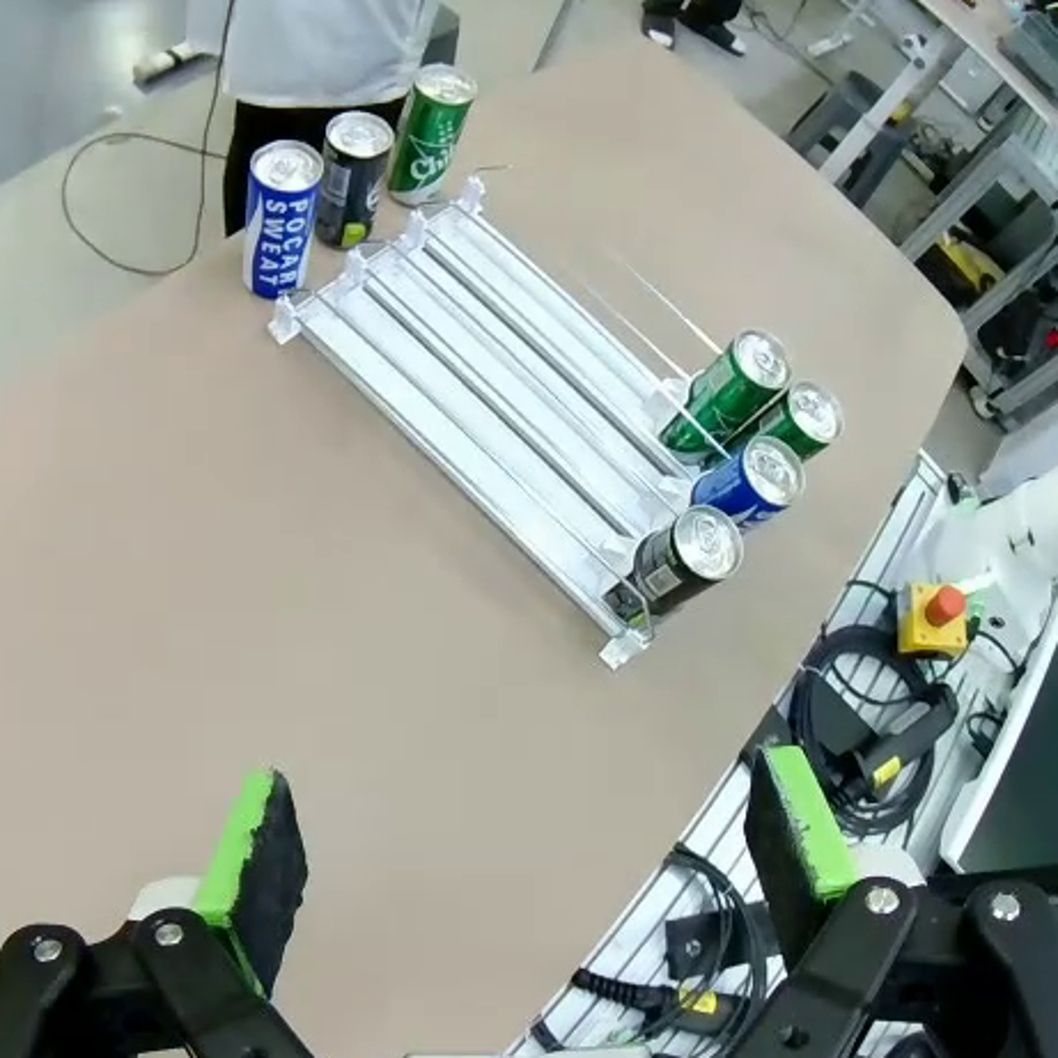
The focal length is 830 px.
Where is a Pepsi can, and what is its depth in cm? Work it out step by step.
Location: (760, 480)
Endpoints: (730, 460), (774, 515)
Size in the image = √((774 − 730)² + (515 − 460)²) = 70 px
Real size ≈ 4.9 cm
Distance = focal length × real size / size in the image = 830 × 4.9 / 70 = 58.1 cm
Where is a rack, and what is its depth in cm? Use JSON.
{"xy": [503, 379], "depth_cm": 67.4}
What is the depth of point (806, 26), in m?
2.703
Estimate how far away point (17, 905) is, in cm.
46.0
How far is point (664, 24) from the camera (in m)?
2.357
